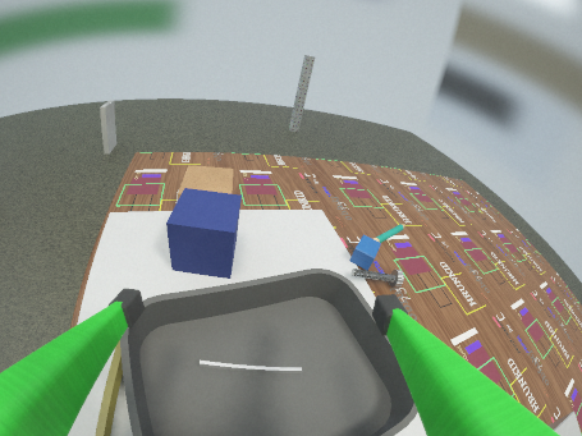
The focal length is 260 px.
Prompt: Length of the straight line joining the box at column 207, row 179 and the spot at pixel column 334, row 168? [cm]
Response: 25.9 centimeters

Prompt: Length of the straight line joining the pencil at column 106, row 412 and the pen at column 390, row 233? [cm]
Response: 34.3 centimeters

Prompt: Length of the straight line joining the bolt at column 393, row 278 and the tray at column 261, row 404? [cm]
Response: 17.6 centimeters

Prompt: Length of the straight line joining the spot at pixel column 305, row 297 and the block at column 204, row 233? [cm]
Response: 10.1 centimeters

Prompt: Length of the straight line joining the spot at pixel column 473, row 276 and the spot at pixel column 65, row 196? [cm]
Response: 208.0 centimeters

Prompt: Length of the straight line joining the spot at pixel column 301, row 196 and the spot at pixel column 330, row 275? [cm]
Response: 17.9 centimeters

